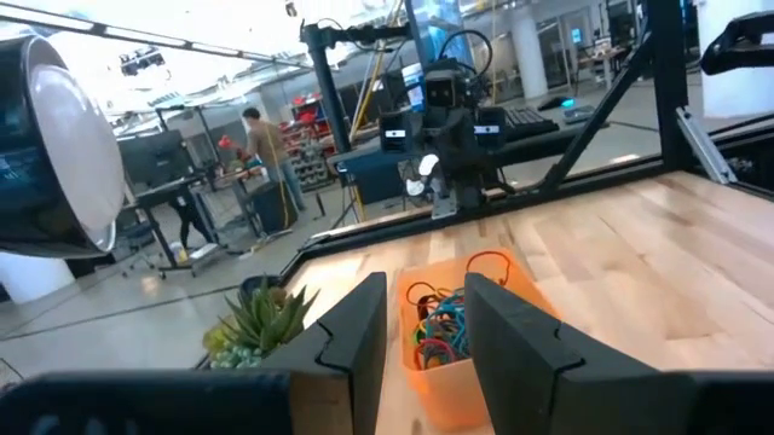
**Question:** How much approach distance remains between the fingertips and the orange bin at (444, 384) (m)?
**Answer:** ~0.098 metres

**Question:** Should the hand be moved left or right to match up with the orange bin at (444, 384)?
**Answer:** right

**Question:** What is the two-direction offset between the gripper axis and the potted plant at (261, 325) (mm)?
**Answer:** 133 millimetres left, then 164 millimetres down

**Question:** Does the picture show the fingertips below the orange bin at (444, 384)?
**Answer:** no

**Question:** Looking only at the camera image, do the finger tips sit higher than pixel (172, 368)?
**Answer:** yes

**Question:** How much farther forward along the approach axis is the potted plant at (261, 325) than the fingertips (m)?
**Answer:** ~0.216 metres

